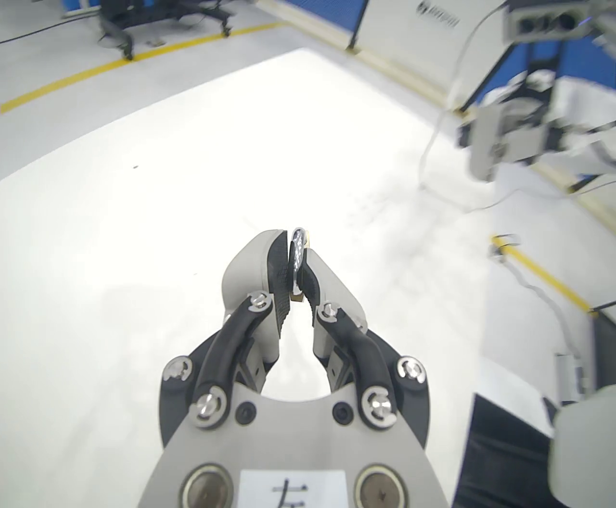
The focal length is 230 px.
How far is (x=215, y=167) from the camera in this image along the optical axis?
31.1 cm

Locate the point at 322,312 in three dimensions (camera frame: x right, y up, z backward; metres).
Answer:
(0.009, -0.022, -0.086)

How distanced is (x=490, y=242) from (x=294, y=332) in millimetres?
410

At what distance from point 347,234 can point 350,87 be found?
0.43 meters

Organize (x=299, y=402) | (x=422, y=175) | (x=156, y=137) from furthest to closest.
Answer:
(x=422, y=175)
(x=156, y=137)
(x=299, y=402)

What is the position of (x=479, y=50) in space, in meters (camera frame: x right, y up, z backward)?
(1.632, 1.857, -1.888)

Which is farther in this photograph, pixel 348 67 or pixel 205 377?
pixel 348 67

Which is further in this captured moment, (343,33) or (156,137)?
(343,33)

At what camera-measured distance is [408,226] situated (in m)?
0.36

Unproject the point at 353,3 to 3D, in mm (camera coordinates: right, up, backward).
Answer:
(550, 2548, -2148)

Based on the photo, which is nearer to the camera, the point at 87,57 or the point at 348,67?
the point at 87,57

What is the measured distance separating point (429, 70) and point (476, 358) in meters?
3.02

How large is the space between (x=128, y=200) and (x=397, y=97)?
2800 millimetres

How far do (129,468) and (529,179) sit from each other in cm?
317.7

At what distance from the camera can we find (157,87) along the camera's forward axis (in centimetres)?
144.9

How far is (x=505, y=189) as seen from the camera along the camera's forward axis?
184.1cm

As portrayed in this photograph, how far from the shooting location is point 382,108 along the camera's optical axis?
525 millimetres

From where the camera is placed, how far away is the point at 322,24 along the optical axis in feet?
8.04

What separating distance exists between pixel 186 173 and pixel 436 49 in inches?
116.97

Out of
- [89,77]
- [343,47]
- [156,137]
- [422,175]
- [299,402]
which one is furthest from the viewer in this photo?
[343,47]

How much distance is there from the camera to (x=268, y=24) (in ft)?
7.92

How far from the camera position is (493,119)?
0.20 m

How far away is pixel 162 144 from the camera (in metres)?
0.31
